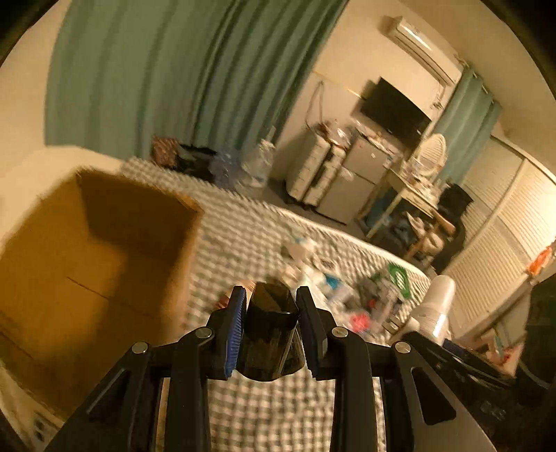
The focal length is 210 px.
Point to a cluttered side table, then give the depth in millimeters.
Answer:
(417, 195), 1609 millimeters

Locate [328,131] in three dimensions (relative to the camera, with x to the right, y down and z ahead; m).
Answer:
(0.464, -0.845, 1.531)

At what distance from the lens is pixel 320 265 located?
46.1cm

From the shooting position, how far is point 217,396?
22.3 cm

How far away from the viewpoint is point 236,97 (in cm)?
166.4

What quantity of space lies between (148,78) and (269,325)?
133.8 cm

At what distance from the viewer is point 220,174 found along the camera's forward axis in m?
1.579

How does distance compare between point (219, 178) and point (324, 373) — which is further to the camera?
point (219, 178)

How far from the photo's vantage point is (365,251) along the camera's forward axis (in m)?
0.570

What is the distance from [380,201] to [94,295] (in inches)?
89.27

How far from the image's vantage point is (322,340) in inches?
2.94

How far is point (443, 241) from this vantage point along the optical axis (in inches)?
51.68

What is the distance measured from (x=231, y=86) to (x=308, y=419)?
2166 millimetres

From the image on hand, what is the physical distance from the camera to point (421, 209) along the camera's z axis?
166.8cm

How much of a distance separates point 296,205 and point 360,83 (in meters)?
1.330

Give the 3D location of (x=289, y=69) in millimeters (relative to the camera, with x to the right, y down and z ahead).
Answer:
(173, -1489, 1468)

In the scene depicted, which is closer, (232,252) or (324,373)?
(324,373)

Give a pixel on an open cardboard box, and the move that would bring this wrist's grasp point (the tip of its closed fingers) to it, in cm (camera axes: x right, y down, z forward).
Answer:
(104, 250), offset (-28.6, -1.1, 15.8)

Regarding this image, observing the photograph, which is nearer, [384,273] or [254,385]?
[254,385]

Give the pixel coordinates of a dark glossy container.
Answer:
(271, 334)
